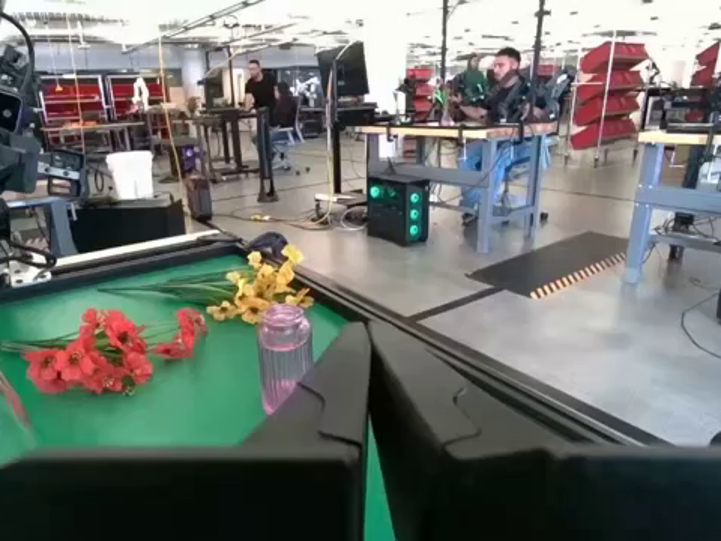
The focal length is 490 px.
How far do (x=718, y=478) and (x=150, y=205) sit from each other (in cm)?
293.5

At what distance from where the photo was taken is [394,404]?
84 millimetres

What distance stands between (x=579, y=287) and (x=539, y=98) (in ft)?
5.045

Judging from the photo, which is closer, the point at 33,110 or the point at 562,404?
the point at 562,404

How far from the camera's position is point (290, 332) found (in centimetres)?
36.0

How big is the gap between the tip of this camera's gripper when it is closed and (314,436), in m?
0.050

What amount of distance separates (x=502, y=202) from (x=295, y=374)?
3.799m

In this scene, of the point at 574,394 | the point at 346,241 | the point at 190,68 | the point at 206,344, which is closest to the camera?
the point at 206,344

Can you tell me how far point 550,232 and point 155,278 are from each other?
362.5cm

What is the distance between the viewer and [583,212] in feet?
14.427

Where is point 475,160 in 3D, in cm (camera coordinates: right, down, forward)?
(84.1, -82.1, 372.4)

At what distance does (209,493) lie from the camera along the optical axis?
0.110ft

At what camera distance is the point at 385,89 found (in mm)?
4235

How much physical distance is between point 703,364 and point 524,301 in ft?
2.677

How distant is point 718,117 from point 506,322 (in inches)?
60.79

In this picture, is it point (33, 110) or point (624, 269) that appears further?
point (624, 269)

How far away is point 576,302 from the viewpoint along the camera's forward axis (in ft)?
8.838

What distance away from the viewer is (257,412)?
391mm

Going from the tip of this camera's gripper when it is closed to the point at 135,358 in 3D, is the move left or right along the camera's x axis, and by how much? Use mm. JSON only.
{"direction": "left", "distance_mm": 207}

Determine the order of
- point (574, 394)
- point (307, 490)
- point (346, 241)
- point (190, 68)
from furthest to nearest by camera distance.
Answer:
point (190, 68) > point (346, 241) > point (574, 394) > point (307, 490)

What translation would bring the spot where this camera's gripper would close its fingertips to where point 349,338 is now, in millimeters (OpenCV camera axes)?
(-1, -4, -11)

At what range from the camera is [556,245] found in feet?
11.789

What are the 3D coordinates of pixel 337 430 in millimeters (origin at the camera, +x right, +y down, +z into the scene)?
(-3, 20, 62)

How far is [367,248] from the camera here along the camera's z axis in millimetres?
3710

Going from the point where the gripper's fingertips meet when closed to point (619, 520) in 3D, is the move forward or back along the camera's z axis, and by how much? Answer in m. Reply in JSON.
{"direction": "back", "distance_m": 0.072}

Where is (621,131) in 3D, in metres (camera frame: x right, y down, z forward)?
(3.068, -1.650, 6.096)

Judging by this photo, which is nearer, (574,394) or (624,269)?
(574,394)
